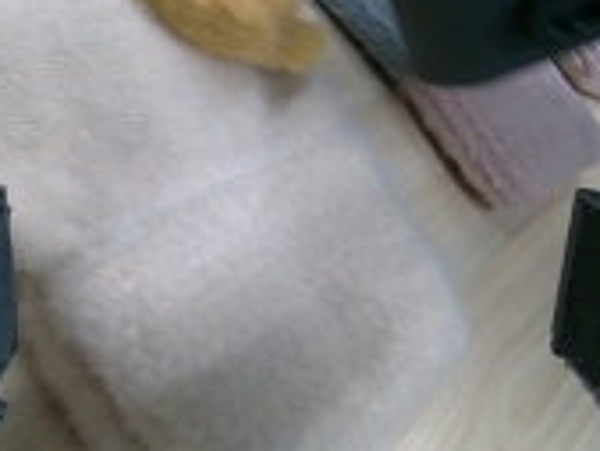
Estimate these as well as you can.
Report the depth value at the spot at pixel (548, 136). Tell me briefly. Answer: Roughly 24.7 centimetres.
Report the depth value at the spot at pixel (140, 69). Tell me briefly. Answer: Roughly 12.7 centimetres.
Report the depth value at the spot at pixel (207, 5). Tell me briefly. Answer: Roughly 12.8 centimetres.
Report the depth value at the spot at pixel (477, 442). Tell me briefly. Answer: Roughly 19.4 centimetres.
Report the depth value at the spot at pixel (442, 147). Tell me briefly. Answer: Roughly 24.2 centimetres.
